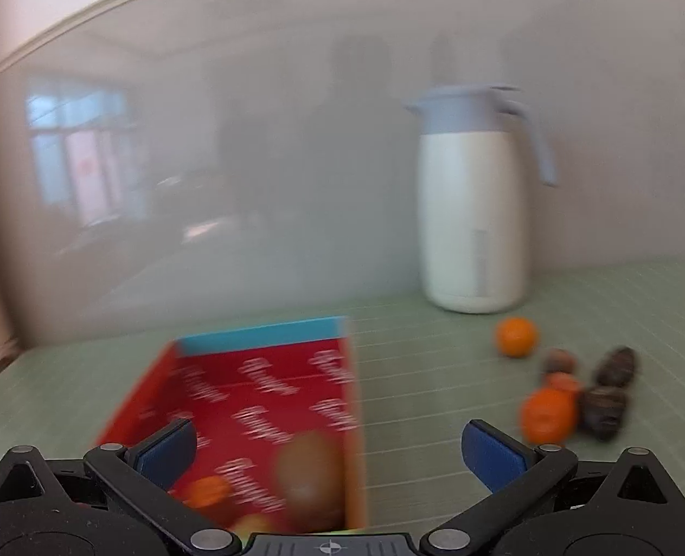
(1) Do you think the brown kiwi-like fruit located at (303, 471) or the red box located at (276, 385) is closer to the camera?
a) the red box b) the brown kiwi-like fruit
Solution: b) the brown kiwi-like fruit
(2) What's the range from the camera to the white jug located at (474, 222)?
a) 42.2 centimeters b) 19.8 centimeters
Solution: a) 42.2 centimeters
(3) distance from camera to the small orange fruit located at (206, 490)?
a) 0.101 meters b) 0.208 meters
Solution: b) 0.208 meters
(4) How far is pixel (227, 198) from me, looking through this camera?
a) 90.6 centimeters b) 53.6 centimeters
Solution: b) 53.6 centimeters
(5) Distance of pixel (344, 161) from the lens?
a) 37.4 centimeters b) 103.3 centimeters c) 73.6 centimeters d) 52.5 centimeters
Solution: d) 52.5 centimeters
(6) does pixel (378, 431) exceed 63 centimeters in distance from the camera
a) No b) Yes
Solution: a) No
